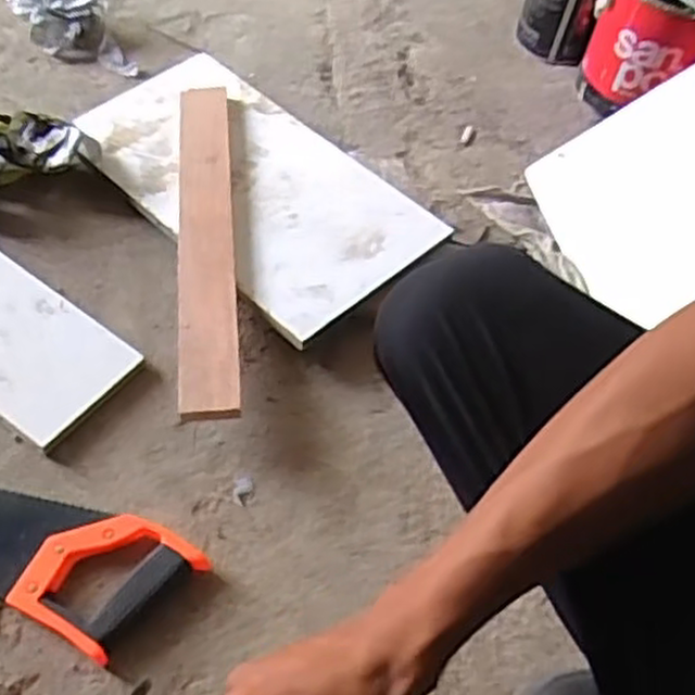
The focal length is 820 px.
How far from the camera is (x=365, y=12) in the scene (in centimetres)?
118.3

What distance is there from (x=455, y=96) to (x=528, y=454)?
79.4cm

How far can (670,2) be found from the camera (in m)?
1.01

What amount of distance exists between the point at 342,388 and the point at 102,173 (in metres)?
0.37

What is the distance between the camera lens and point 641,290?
910mm

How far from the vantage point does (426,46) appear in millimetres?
1152

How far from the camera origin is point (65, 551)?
65.9 centimetres

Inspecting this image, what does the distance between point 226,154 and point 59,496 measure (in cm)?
43.1

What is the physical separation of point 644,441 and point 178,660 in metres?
0.43

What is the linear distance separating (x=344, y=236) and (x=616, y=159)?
33.0 cm

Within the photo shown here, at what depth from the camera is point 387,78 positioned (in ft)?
3.63

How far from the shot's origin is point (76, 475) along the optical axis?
72.1 centimetres

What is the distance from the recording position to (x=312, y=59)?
1.11 meters

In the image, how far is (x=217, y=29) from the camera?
3.660 ft

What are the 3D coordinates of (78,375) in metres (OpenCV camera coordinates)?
(-0.260, 0.029, 0.765)

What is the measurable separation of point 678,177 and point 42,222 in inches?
27.26

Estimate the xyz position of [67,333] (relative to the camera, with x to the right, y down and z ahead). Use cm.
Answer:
(-28.0, -1.1, 79.5)

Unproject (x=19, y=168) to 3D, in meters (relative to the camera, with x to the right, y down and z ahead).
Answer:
(-0.361, -0.191, 0.882)
